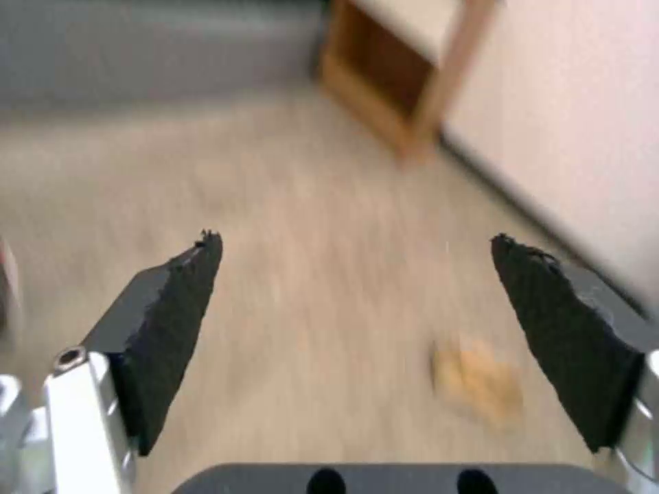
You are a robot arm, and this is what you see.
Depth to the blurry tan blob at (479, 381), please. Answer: around 63.5 centimeters
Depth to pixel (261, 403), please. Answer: around 46.6 centimeters
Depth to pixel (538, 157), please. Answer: around 115.8 centimeters
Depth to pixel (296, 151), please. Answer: around 82.6 centimeters
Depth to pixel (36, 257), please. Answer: around 46.0 centimeters
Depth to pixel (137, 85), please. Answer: around 76.2 centimeters
